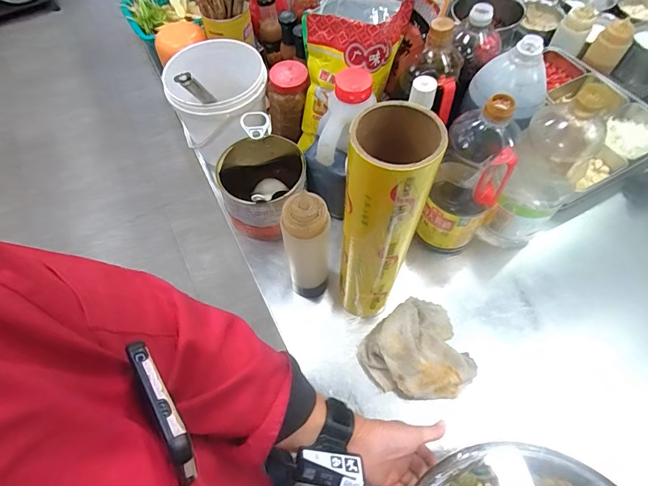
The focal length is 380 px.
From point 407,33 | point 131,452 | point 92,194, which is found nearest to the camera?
point 131,452

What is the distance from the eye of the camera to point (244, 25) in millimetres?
784

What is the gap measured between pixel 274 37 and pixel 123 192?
4.257 ft

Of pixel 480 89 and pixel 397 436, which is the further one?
pixel 480 89

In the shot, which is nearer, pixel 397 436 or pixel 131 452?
pixel 131 452

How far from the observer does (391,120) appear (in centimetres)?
37.4

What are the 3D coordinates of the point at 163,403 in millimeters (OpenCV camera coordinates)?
(-88, 87, 204)

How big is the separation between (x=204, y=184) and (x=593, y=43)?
1514mm

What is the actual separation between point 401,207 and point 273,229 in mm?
351

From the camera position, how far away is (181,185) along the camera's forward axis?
1832 mm

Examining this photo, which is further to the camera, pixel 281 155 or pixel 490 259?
pixel 490 259

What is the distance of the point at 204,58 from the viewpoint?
2.557 ft

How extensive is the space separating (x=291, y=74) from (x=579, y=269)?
61.8cm

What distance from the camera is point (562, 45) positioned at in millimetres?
928

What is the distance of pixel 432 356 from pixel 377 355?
87 millimetres

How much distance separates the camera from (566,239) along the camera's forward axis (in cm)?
72.2

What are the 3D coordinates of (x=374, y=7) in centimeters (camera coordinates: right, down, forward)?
(8.5, -39.9, 65.3)

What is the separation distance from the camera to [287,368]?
0.41 meters

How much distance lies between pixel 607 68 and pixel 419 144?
81.9cm

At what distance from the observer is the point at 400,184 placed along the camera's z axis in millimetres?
340

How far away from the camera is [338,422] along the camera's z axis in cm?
43.2

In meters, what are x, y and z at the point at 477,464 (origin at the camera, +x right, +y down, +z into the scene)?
(0.176, 0.255, 0.450)

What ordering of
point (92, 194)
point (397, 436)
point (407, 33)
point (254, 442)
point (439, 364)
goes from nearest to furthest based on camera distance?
point (254, 442), point (397, 436), point (439, 364), point (407, 33), point (92, 194)
